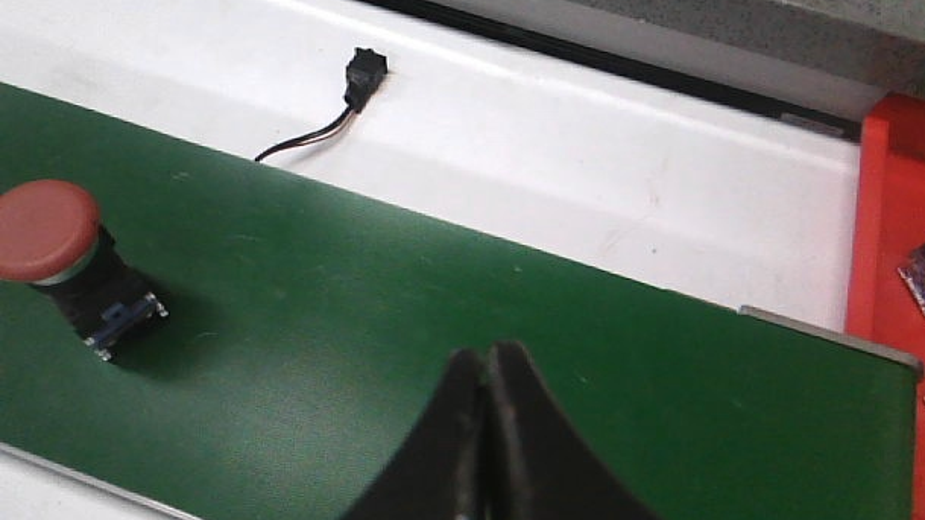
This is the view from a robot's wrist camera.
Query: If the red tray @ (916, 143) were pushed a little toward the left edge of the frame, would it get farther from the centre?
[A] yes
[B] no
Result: [B] no
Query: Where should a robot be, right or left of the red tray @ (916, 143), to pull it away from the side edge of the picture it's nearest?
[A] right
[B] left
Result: [B] left
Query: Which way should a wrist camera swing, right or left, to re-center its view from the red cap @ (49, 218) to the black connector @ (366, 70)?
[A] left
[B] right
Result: [B] right
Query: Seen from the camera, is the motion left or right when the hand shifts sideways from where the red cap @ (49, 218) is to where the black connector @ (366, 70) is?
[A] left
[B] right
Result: [B] right
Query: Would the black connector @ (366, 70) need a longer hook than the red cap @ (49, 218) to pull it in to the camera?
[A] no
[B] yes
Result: [B] yes
